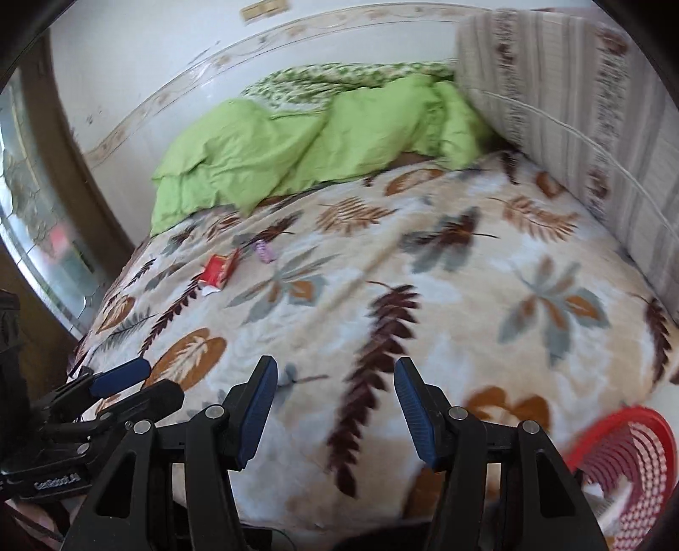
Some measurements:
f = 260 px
Find the distance between the spot at pixel (159, 103) and the camera.
Answer: 0.670 m.
the depth at the small pale purple wrapper?
Answer: 0.422 m.
What's the distance to the spot at pixel (523, 334) from the camera position?
Answer: 0.204 m.
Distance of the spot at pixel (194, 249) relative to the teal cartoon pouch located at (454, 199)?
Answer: This image doesn't seem to have a teal cartoon pouch in it.
Locate the leaf-patterned fleece blanket with one point.
Answer: (425, 297)
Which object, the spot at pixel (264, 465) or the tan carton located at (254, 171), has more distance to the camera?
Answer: I don't see a tan carton.
Tell me the distance from the viewpoint to the crumpled red-and-white wrapper.
Answer: 0.432 m.
